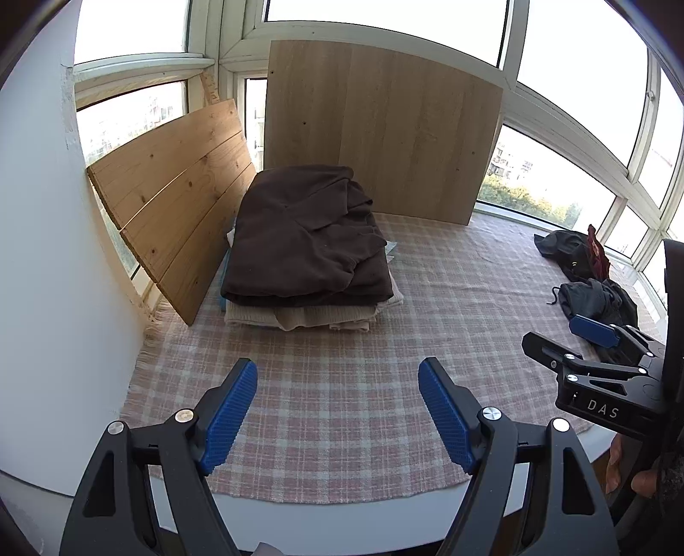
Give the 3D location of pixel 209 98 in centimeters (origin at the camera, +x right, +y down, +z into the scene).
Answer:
(-29.1, -43.0, 42.1)

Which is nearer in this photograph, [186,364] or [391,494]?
[391,494]

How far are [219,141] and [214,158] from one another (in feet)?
0.171

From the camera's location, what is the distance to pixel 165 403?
0.888ft

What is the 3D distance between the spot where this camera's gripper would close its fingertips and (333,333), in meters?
0.257

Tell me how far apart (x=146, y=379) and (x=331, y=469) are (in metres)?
0.277

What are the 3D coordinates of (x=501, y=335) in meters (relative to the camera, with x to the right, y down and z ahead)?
(0.299, 0.085, 0.413)

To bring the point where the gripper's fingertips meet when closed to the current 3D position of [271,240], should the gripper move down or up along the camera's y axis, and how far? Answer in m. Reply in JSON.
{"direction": "up", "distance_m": 0.104}

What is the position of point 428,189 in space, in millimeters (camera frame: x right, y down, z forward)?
(238, -265, 631)

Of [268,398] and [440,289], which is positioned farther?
[440,289]

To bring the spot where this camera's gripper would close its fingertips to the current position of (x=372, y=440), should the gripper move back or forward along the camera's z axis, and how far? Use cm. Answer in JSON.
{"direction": "forward", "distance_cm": 15.1}

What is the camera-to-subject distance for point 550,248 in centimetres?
65.2

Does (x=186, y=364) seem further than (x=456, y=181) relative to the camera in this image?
No

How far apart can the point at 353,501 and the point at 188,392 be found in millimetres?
246

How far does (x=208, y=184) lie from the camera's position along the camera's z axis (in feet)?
1.392

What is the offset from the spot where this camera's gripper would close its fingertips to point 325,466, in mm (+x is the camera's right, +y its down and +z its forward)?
(-15, 169, 124)

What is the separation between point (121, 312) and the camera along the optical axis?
0.844 ft

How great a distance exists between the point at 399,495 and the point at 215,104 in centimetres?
73.9

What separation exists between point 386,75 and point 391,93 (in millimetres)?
46

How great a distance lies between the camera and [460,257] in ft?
1.837

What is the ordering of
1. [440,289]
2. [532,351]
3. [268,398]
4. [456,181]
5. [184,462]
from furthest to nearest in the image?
1. [456,181]
2. [440,289]
3. [268,398]
4. [532,351]
5. [184,462]

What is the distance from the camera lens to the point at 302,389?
0.319 metres

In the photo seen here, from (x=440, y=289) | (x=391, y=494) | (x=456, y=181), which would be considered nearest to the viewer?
(x=391, y=494)

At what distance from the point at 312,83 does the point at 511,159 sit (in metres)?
0.676

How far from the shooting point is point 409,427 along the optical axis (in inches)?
11.66

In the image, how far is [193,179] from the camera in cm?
37.2

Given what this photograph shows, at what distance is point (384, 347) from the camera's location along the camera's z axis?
378 mm
